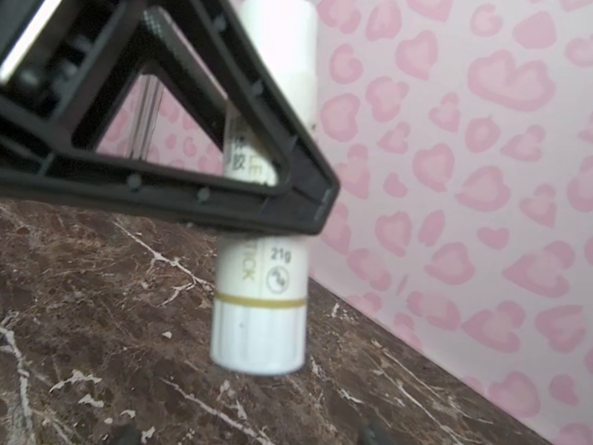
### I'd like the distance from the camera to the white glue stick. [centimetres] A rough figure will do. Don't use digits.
ten centimetres

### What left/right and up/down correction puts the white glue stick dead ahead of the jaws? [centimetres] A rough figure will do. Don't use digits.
right by zero centimetres; up by three centimetres

